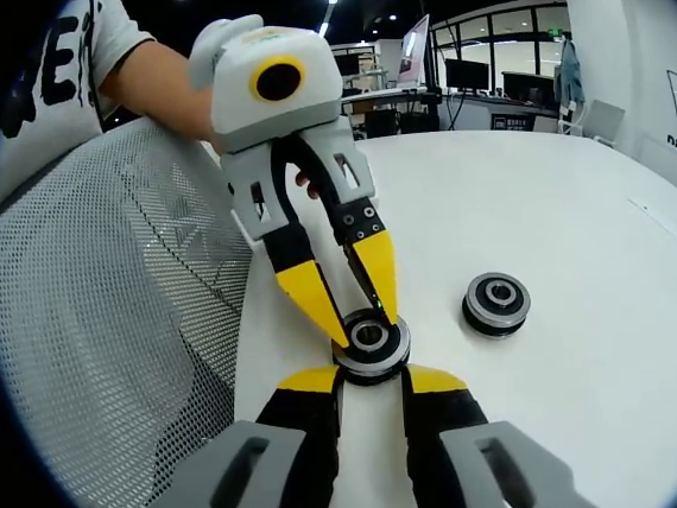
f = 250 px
In the depth comparison of the point at (314,223) and the point at (310,387), the closer one is the point at (310,387).
The z-distance from the camera to the point at (445,319) is 14.3 cm.
Between the point at (367,398) and the point at (538,76), the object deeper in the scene is the point at (538,76).
The range from the camera to the point at (347,76) is 289.1 cm.
The estimated depth of the point at (397,455) from the camera is 8.7 cm.
